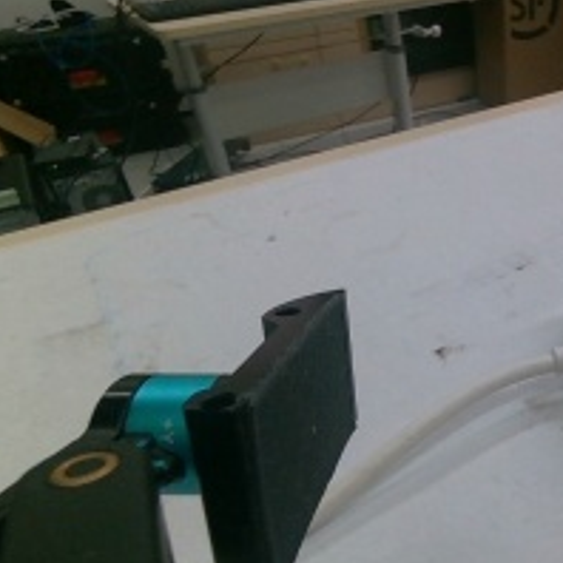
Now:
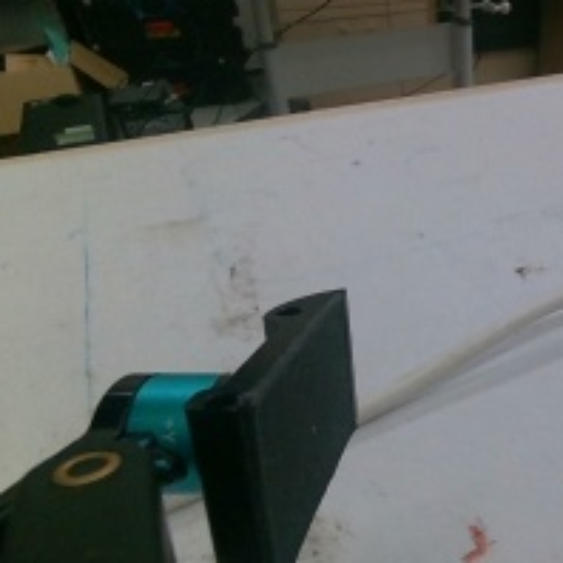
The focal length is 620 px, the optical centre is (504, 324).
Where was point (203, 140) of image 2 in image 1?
[110, 225]
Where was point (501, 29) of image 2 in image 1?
[436, 50]
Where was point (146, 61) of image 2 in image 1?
[72, 112]
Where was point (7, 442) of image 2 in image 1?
out of view
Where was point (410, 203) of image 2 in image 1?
[326, 281]
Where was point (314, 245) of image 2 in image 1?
[223, 343]
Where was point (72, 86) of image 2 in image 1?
out of view
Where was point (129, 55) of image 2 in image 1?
[54, 108]
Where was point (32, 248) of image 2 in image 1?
out of view
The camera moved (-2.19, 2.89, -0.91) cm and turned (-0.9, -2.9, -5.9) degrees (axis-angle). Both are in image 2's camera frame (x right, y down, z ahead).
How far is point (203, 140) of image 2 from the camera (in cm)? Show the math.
Same point in image 1: (110, 225)
Lens distortion: small
Corrected for the turn = (110, 225) rotated by (0.9, 2.9, 5.9) degrees = (164, 181)
Parallax in y = 181 - 140 = 41 px
Pixels from centre = 181 - 324 = -143 px
Depth = (focal length × move down - pixels from centre × move ahead) / parallax = (620 × 2.89 - (-143) × (-0.91)) / 41 = (1791.8 - 130.13) / 41 = 1661.67 / 41 = 40.5 cm
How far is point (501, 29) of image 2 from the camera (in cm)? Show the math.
Same point in image 1: (436, 50)
Lens distortion: small
Corrected for the turn = (436, 50) rotated by (0.9, 2.9, 5.9) degrees = (496, 35)
Parallax in y = 35 - 29 = 6 px, too small to triangulate
Depth by eye ≈ 253.7 cm
